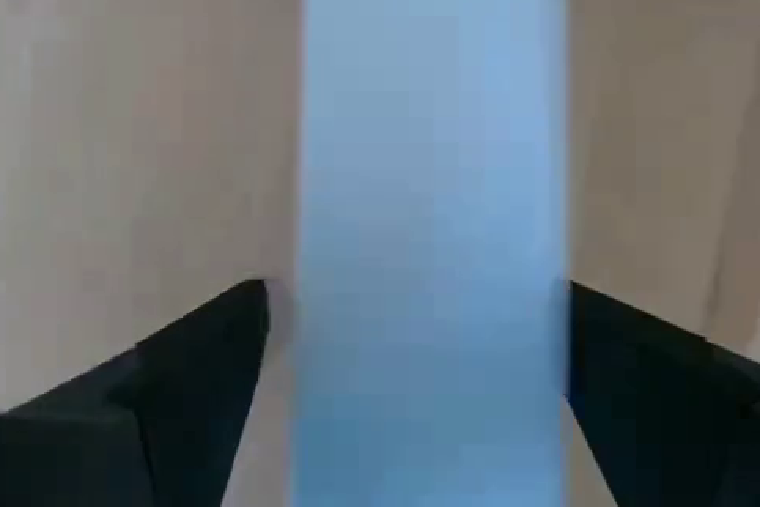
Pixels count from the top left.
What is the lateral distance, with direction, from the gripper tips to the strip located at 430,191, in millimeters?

Right 4 millimeters

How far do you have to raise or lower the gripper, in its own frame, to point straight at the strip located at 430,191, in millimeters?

Up 28 millimeters

